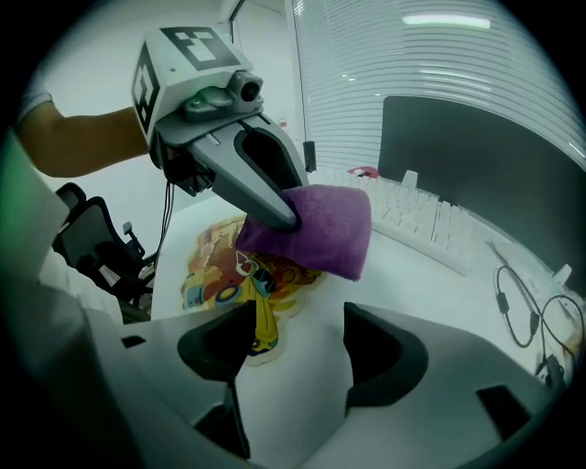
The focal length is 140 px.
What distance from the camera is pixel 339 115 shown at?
40.9 centimetres

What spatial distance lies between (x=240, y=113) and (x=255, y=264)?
0.168 meters

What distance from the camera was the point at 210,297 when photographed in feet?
0.421

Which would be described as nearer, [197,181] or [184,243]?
[197,181]

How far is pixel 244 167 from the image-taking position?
107 mm

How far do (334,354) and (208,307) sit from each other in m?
0.125

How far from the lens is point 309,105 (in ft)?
1.556

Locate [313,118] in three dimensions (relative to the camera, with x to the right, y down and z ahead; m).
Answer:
(0.081, -0.503, 0.495)

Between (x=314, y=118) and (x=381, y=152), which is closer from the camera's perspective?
(x=381, y=152)

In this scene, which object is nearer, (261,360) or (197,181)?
(261,360)

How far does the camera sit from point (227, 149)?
0.331 feet

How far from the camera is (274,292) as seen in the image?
131 millimetres

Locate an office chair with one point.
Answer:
(92, 243)

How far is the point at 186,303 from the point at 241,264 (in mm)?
80

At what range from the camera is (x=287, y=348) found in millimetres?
90

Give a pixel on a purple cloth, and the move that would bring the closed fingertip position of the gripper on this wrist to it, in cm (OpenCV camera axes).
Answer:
[325, 229], offset (3.3, -5.7, 0.8)

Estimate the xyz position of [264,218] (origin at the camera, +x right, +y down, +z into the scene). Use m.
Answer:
(-0.028, -0.014, 0.123)

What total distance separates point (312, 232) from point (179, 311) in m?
0.164

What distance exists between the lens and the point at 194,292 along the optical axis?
13.3 centimetres
